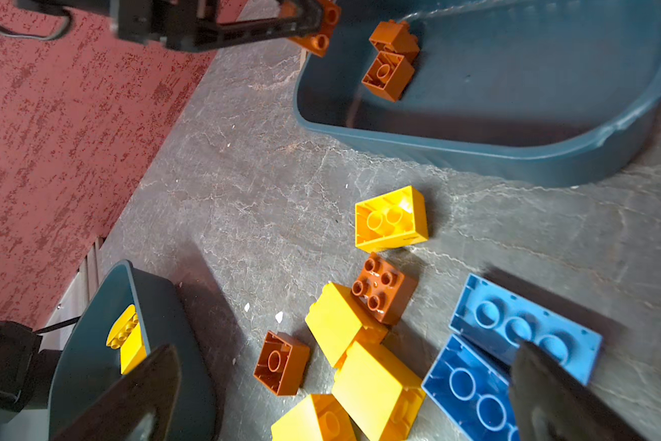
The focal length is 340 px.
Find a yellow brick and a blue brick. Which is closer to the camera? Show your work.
Yellow brick: at (340, 322), depth ≈ 21.7 cm
Blue brick: at (498, 320), depth ≈ 17.9 cm
Depths: 17.9 < 21.7
Answer: blue brick
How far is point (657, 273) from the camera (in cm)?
15.6
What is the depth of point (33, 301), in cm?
67.7
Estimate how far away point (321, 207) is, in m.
0.312
